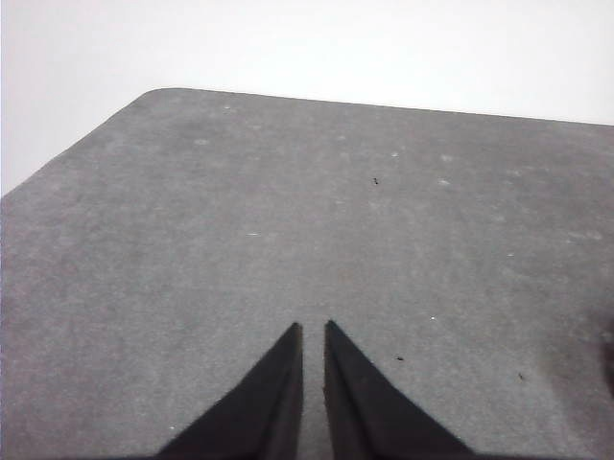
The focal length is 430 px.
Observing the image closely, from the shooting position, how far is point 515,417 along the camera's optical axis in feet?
0.79

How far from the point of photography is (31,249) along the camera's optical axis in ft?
1.08

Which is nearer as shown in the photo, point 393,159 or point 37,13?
point 393,159

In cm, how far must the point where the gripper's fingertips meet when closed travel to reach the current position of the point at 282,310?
17.4

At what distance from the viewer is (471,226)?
1.338 feet

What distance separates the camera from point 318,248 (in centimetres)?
35.8

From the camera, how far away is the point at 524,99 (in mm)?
693

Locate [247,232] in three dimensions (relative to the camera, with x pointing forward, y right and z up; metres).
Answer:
(0.371, -0.057, -0.002)

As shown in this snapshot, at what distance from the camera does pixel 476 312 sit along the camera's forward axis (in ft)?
1.01

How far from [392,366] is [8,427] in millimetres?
204

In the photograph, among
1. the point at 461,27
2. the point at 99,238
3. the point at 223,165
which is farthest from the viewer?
the point at 461,27

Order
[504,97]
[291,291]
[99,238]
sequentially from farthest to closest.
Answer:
[504,97], [99,238], [291,291]

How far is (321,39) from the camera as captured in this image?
2.145ft

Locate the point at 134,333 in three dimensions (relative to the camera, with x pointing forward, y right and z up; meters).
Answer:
(0.269, -0.110, -0.063)

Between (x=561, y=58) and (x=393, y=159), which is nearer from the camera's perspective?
(x=393, y=159)

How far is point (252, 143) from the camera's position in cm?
53.6

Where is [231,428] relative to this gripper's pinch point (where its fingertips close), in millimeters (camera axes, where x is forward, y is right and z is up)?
(-50, -15, -4)

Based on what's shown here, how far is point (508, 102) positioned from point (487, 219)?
366mm

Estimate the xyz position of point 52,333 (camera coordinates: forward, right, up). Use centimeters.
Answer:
(26.4, -15.8, -6.2)

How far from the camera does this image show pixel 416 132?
0.61m

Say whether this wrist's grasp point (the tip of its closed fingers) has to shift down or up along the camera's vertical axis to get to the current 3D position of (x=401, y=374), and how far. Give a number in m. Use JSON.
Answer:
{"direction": "down", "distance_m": 0.056}

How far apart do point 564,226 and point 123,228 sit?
0.40 m

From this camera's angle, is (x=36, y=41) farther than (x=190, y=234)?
Yes

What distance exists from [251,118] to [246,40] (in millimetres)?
138

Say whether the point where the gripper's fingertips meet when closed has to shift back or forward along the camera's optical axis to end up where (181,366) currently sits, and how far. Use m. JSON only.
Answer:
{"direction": "forward", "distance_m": 0.128}

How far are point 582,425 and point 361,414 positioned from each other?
0.23 m

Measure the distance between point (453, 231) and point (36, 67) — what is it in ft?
2.22
